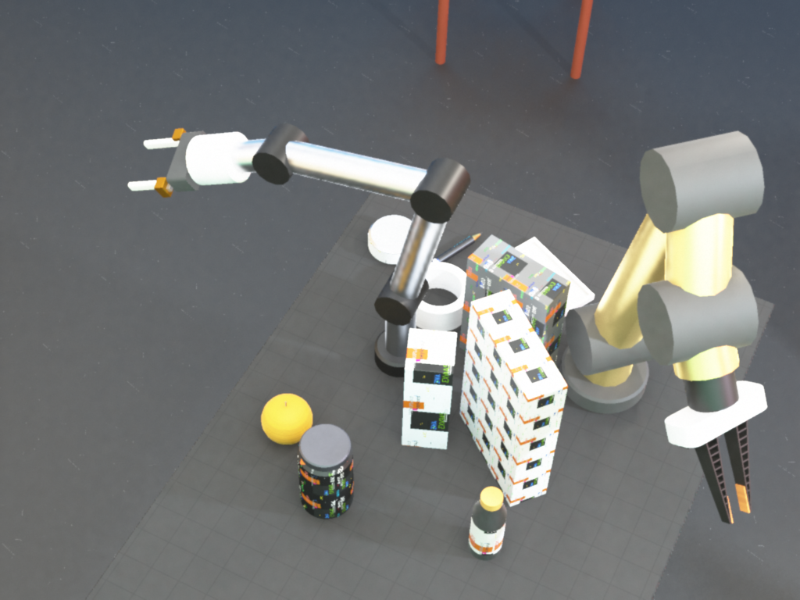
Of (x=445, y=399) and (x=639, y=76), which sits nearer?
(x=445, y=399)

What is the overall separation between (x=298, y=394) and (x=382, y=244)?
0.304 meters

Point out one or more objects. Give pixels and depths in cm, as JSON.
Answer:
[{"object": "bottle", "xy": [487, 525], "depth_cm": 184.4}, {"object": "marker", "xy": [456, 248], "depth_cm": 226.1}]

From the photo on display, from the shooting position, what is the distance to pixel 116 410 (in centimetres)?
308.7

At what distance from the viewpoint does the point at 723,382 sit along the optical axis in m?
1.657

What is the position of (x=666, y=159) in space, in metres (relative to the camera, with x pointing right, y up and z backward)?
(0.308, 0.162, -1.577)

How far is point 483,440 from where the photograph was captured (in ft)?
6.548

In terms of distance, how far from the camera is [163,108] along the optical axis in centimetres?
369.9

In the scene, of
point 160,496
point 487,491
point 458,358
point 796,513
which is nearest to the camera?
point 487,491

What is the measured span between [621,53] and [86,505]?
6.468 ft

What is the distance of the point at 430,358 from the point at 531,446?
0.184 meters

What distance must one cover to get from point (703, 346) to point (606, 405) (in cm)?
44.5

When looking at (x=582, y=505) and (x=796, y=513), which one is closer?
(x=582, y=505)

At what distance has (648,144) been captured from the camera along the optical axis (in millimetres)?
3655

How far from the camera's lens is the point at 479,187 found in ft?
11.624

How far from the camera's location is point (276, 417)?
6.509 feet

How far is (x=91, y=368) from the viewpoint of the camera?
10.361 feet

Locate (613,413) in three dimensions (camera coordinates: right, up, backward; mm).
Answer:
(325, -173, -2079)
